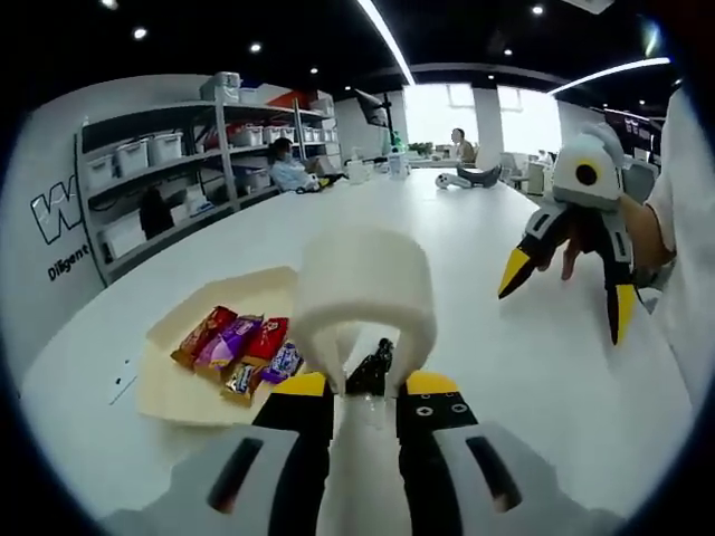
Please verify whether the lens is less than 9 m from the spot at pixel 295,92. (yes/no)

Yes.

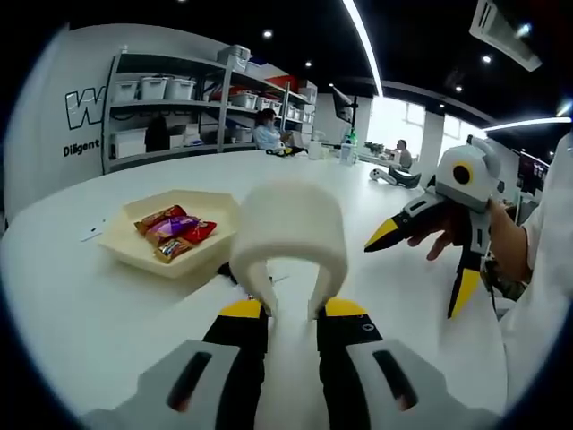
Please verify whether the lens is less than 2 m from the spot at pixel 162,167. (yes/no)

Yes.

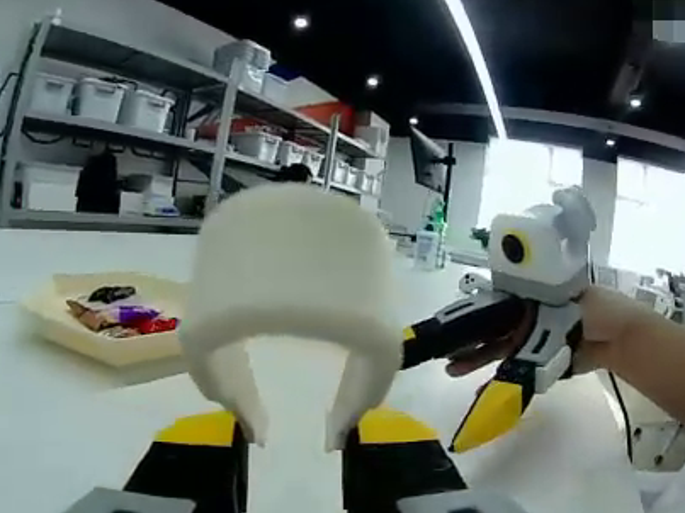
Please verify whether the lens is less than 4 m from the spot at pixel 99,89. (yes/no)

Yes.

